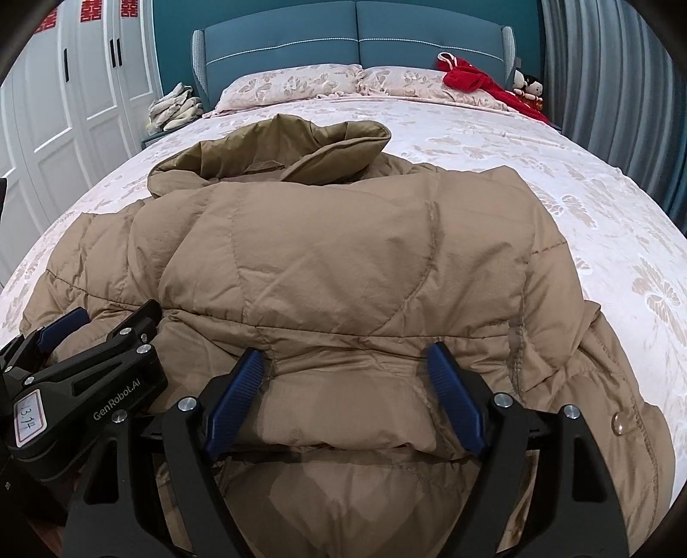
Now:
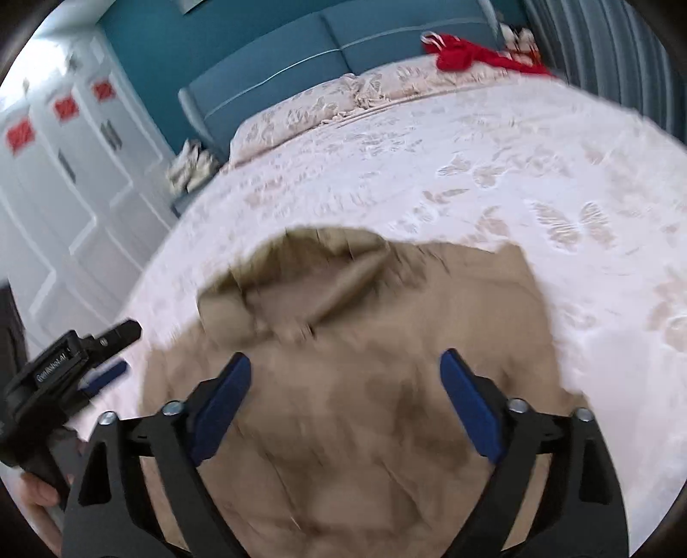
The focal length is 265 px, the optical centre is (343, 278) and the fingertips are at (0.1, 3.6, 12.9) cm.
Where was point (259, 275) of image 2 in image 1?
[231, 156]
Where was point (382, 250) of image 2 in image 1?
[381, 138]
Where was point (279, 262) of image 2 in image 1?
[256, 149]
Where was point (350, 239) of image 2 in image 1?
[347, 127]
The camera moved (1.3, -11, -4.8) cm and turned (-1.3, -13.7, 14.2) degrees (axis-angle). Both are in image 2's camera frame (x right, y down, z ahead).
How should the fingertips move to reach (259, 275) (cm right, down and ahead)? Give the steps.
Match in image 1: (231, 156)
Lens distortion: too large to triangulate
Estimated depth ≈ 31.9 cm
Right of the camera ≈ -10.5 cm
Down from the camera ≈ -0.4 cm
Offset = (right, down, depth) - fingertips = (-10.5, -0.4, 31.9) - (0.1, 3.6, 12.9) = (-10.6, -4.0, 19.0) cm
Between the fingers? no
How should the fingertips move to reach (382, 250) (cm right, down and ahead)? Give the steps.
Match in image 1: (381, 138)
Lens distortion: too large to triangulate
Estimated depth ≈ 23.6 cm
Right of the camera = (x - centre x) × depth / focal length = (382 - 343) × 23.6 / 265 = 3.5 cm
Down from the camera = (y - centre y) × depth / focal length = (250 - 278) × 23.6 / 265 = -2.5 cm
Offset = (right, down, depth) - fingertips = (3.5, -2.5, 23.6) - (0.1, 3.6, 12.9) = (3.4, -6.1, 10.7) cm
Between the fingers? no
